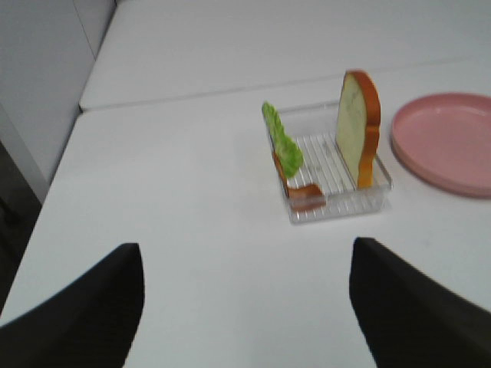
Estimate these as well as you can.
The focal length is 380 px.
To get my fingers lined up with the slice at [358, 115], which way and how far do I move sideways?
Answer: 151 mm to the right
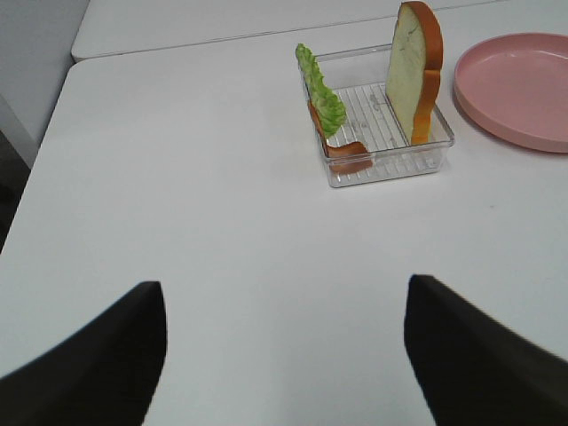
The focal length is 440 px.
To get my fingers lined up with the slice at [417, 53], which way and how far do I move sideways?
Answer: 141 mm to the right
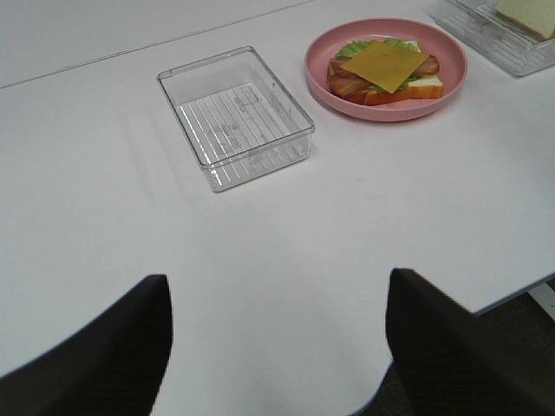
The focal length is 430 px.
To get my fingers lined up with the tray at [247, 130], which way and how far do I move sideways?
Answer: 30 mm to the left
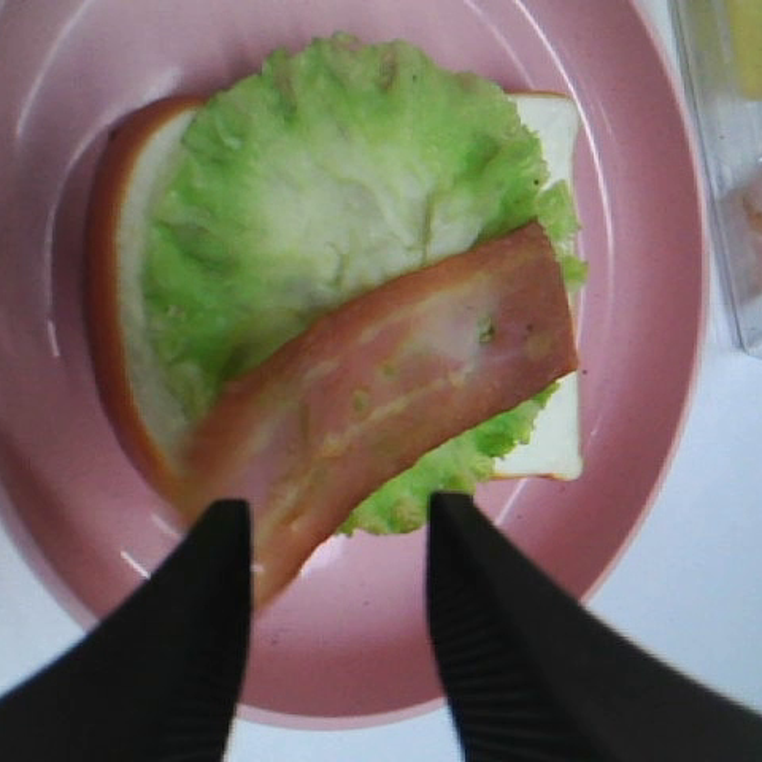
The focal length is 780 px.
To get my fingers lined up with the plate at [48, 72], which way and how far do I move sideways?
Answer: 56 mm to the left
